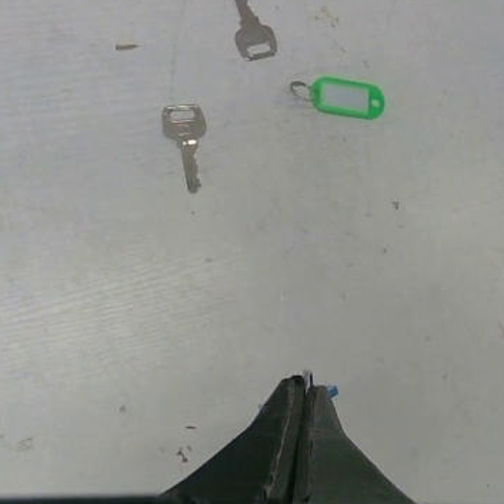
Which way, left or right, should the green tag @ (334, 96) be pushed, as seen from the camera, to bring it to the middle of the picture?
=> left
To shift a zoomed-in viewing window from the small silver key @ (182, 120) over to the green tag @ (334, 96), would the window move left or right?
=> right
